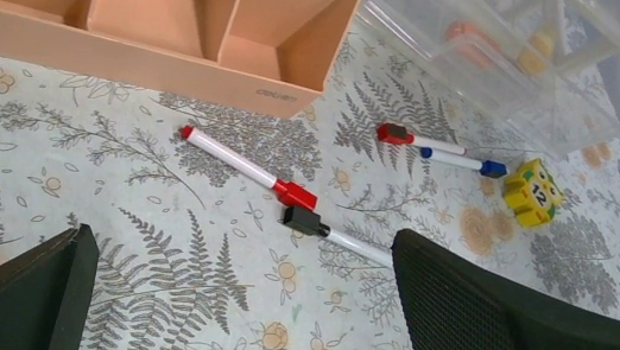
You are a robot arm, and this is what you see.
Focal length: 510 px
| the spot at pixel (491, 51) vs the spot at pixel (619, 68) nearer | spot at pixel (491, 51) |
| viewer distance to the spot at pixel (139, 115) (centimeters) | 31 |
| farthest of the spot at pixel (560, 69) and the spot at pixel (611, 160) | spot at pixel (611, 160) |
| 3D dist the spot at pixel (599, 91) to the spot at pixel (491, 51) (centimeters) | 15 |
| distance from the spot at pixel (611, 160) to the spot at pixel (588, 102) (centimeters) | 25 |
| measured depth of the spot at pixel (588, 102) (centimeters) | 49 |
